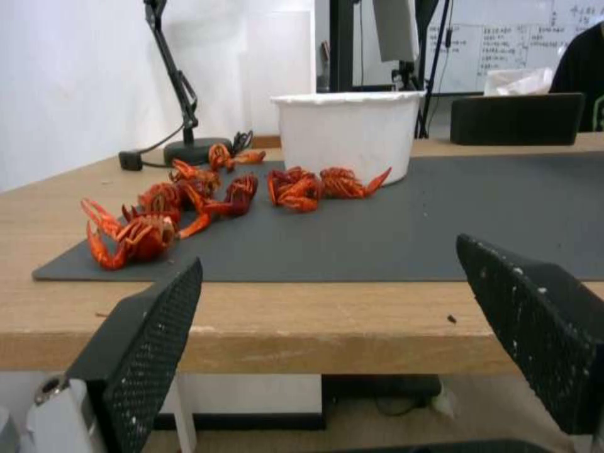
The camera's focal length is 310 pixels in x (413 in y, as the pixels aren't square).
farther of the spot at <479, 68> and the spot at <291, 246>: The spot at <479, 68>
lens-to-spot at <538, 37> distance: 2.306 metres
distance between the spot at <479, 68> and the spot at <291, 246>: 2.683 metres
extra depth of the spot at <533, 208> over the spot at <573, 345>: 0.263 metres
